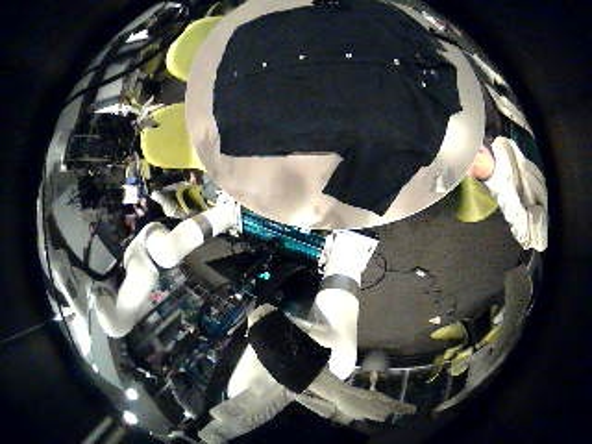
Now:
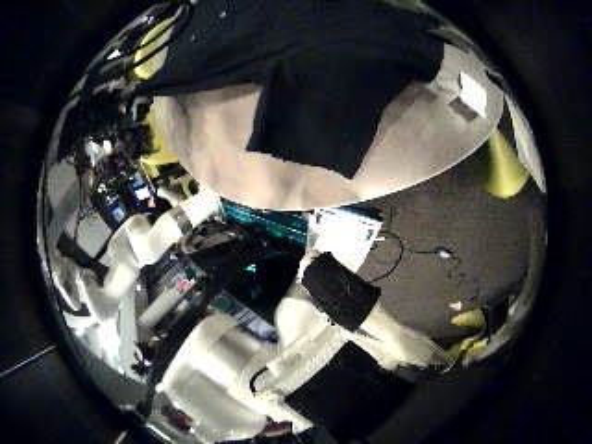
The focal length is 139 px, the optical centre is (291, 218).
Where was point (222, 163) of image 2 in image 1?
[269, 187]
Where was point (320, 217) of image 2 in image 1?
[336, 236]
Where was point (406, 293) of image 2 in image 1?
[387, 308]
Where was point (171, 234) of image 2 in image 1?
[192, 241]
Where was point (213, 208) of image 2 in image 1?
[232, 221]
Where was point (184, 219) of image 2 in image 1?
[206, 229]
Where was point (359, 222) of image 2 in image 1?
[365, 240]
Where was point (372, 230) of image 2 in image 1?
[373, 245]
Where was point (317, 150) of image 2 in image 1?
[354, 195]
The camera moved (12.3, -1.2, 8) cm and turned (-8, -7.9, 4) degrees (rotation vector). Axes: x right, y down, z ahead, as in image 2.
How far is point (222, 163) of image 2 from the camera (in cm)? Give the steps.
In image 1: (269, 187)
Lens distortion: too large to triangulate
Depth by eye ≈ 25.2 cm
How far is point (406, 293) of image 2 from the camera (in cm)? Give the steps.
In image 1: (387, 308)
Lens distortion: too large to triangulate
Depth by eye ≈ 110.0 cm
